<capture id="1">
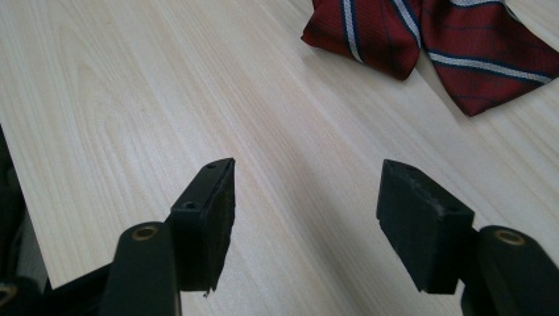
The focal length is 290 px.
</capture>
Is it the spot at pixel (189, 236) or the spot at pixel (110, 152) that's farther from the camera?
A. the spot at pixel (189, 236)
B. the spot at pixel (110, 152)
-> B
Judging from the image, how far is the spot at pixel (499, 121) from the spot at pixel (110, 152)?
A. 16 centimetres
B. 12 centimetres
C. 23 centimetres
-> C
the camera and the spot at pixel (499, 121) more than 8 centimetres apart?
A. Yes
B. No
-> A
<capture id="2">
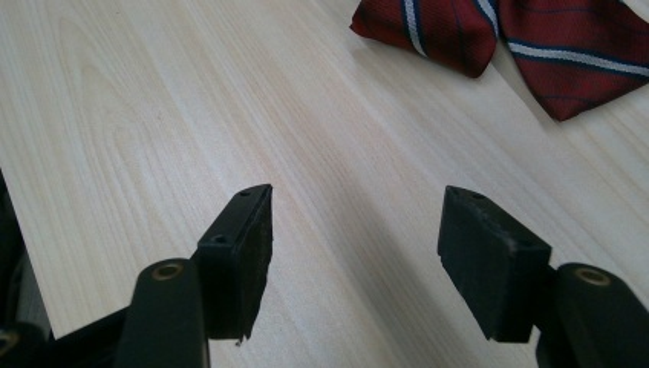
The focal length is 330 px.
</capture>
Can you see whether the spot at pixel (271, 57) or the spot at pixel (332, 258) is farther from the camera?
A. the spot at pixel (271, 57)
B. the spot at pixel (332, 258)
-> A
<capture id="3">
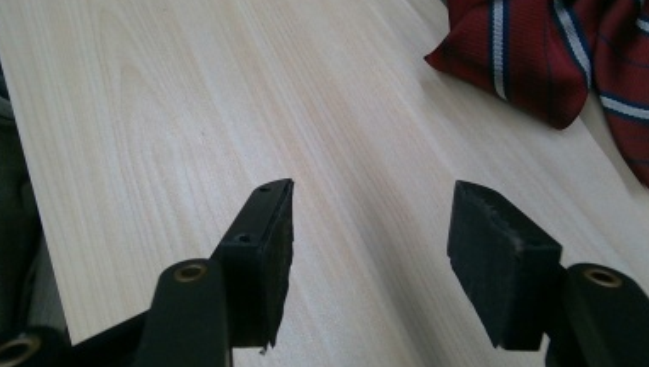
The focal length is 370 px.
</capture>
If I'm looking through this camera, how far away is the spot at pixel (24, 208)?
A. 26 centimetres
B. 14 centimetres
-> A
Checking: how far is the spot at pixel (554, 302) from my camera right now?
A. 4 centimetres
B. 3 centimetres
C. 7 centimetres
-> C
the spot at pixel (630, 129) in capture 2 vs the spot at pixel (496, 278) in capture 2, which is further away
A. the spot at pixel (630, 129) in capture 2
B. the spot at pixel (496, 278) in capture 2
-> A
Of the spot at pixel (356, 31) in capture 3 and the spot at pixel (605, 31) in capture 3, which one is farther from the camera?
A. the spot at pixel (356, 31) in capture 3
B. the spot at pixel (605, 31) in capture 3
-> A
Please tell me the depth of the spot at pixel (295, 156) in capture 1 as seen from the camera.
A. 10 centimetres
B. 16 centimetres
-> B
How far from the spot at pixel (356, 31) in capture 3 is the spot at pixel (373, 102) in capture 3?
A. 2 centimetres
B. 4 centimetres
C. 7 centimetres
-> B
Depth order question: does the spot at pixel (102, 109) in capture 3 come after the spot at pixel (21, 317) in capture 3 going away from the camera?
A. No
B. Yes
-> A
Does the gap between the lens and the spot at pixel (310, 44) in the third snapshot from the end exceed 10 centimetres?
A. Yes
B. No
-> A
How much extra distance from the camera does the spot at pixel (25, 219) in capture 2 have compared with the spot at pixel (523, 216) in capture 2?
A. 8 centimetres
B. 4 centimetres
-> B
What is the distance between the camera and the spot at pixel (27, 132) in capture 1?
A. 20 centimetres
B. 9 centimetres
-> A
